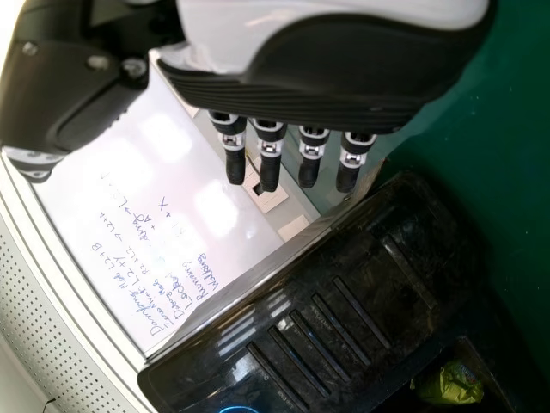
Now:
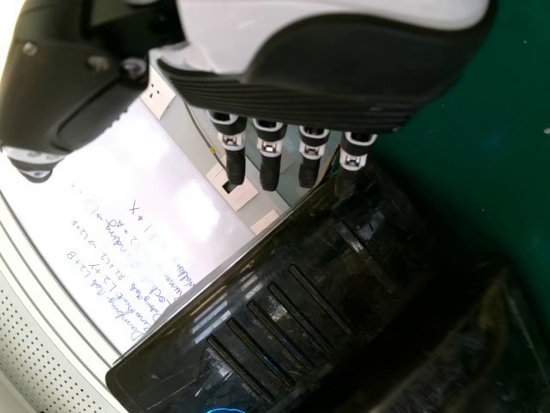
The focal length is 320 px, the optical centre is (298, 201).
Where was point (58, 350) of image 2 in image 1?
[75, 340]
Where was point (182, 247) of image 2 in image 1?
[208, 246]
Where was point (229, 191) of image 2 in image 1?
[258, 193]
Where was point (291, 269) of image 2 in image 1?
[336, 280]
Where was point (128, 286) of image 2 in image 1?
[151, 281]
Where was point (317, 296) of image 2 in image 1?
[359, 308]
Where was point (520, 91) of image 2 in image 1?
out of view
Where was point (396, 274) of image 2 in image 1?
[437, 291]
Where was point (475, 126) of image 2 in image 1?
[529, 151]
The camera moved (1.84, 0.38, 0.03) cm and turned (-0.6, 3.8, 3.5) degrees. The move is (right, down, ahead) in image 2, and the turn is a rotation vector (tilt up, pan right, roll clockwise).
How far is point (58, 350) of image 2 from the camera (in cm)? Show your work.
Match in image 1: (75, 340)
Lens distortion: too large to triangulate
Estimated depth: about 56.4 cm
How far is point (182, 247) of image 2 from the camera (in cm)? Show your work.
Match in image 1: (208, 246)
Lens distortion: small
With the camera's turn undone = (208, 246) rotated by (0.6, -3.8, -3.5) degrees = (188, 250)
Shift in x = 188 - 182 = 6 px, too small to triangulate
Estimated depth: about 70.7 cm
